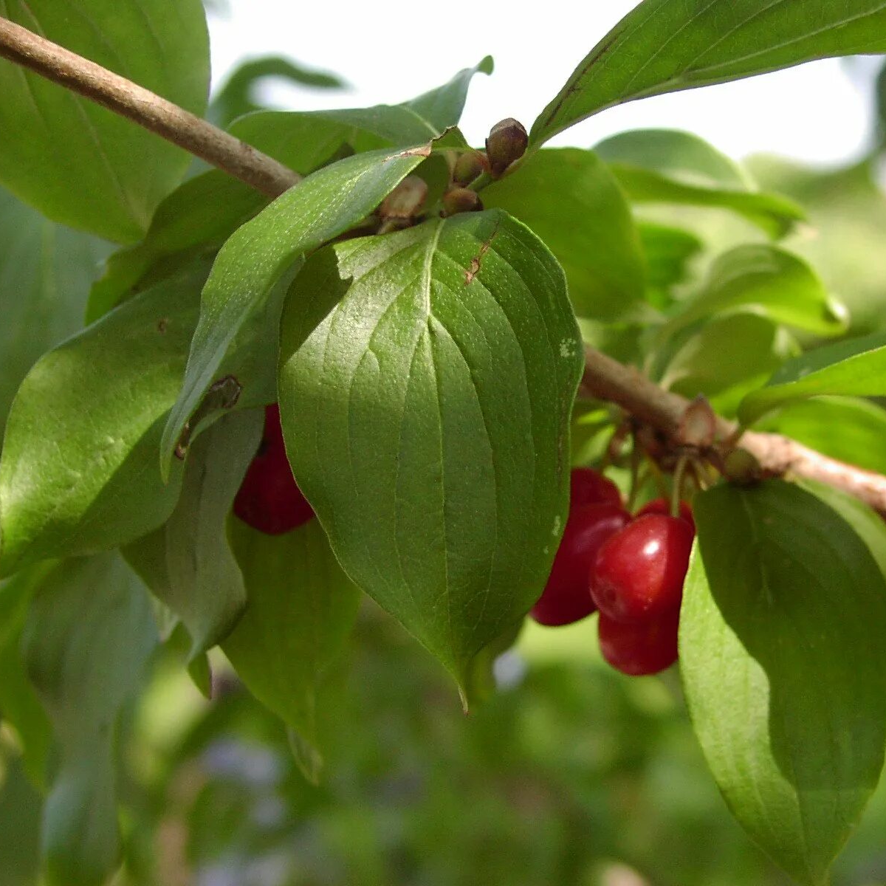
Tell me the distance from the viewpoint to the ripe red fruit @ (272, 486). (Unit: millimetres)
About 209 mm from the camera.

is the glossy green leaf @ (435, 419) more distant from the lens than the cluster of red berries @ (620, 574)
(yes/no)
no

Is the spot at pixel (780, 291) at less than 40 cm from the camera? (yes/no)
yes

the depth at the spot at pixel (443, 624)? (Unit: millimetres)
I'd say 175 mm.

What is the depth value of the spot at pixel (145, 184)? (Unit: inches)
Roughly 8 in.

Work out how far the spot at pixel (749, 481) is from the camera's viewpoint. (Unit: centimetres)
Estimated at 22 cm.

